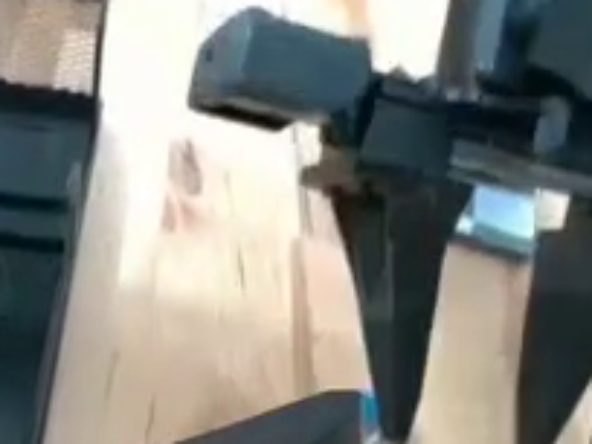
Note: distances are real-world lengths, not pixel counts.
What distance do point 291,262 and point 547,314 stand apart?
0.319 ft

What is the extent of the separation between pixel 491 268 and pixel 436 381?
62mm

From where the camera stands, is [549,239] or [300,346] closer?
[549,239]

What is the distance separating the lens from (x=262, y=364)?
0.960 ft

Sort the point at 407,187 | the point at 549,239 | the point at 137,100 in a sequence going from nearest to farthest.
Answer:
the point at 407,187 → the point at 549,239 → the point at 137,100

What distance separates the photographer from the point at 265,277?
31.9cm

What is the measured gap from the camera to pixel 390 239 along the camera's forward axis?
246 mm

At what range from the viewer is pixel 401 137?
225 millimetres

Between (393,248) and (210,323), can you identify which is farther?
(210,323)

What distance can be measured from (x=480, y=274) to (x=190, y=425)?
0.13 m

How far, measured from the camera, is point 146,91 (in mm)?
375

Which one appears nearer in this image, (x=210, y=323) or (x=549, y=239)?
(x=549, y=239)

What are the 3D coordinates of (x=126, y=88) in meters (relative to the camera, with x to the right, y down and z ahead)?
(-0.064, -0.051, 0.374)

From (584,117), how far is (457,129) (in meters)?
0.03

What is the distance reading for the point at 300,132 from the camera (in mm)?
378

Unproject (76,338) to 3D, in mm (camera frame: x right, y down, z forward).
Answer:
(-64, 35, 286)

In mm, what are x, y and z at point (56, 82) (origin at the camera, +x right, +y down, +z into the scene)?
(-82, -48, 341)

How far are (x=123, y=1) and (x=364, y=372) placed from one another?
0.678 feet

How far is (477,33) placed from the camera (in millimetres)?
230

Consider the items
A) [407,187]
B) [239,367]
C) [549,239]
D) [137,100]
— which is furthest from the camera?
[137,100]

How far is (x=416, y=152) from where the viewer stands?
0.23m

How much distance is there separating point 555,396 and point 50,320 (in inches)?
5.69

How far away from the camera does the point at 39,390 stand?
0.869 feet
